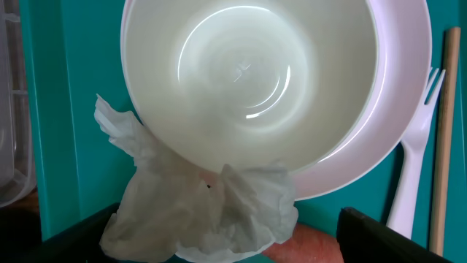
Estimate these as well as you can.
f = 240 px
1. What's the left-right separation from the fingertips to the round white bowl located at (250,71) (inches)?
From here, 0.5 in right.
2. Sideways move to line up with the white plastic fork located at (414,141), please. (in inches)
About 4.9 in right, I think.
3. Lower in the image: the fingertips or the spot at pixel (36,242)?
In the image, the spot at pixel (36,242) appears lower than the fingertips.
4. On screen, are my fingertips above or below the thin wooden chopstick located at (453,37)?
In the picture, the fingertips are below the thin wooden chopstick located at (453,37).
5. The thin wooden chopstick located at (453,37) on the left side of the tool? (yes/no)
No.
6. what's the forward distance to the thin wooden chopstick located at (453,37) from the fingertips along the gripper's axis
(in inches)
Looks like 4.1 in.
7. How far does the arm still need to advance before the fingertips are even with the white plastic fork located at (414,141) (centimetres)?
Something like 7.0 cm.
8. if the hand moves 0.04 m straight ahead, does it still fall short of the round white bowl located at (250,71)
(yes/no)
Yes.
